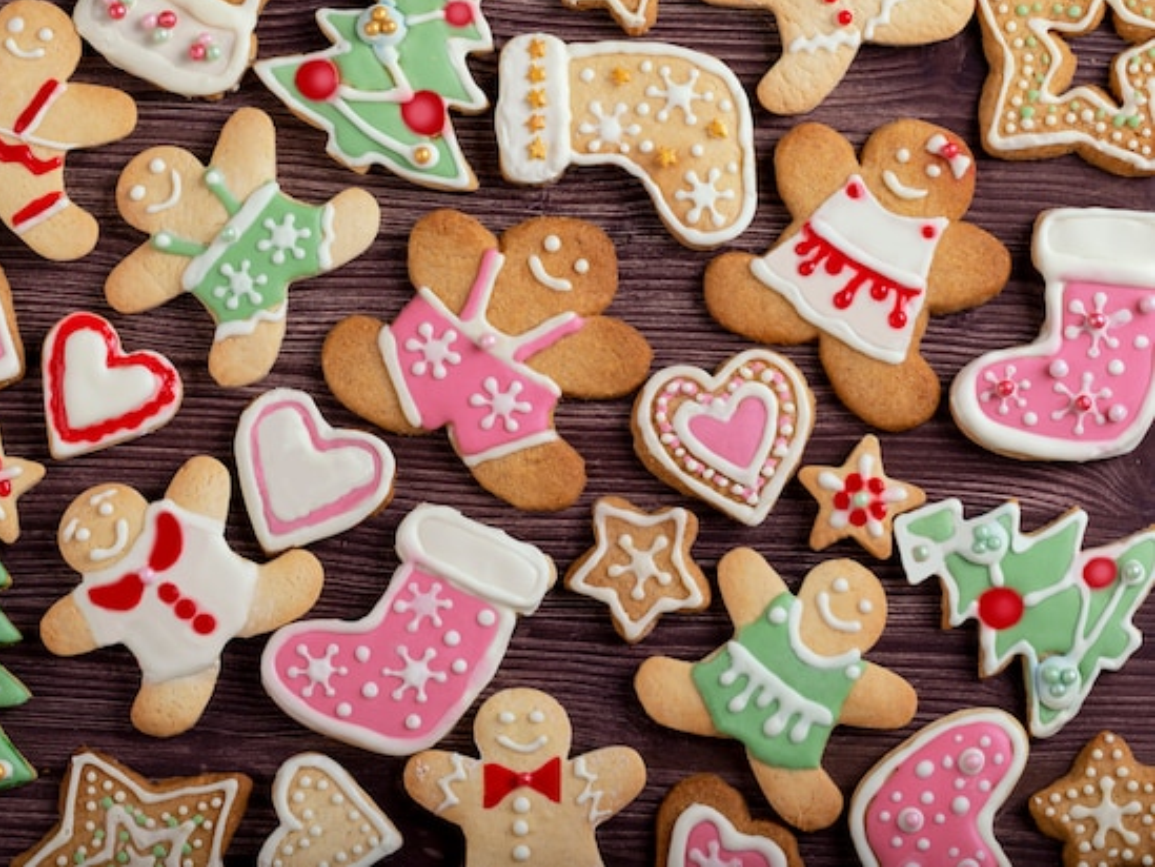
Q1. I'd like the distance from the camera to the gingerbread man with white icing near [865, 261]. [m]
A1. 0.586 meters.

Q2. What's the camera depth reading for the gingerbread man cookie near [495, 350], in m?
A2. 0.581 meters.

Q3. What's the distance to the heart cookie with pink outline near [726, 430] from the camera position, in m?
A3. 0.582 meters.

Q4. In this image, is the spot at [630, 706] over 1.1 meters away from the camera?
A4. No.

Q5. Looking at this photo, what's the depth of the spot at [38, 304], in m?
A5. 0.586 meters.

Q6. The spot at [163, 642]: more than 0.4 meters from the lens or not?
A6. Yes.

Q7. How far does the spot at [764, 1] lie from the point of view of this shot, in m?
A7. 0.593 meters.

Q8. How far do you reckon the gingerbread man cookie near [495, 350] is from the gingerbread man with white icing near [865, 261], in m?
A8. 0.105 meters.

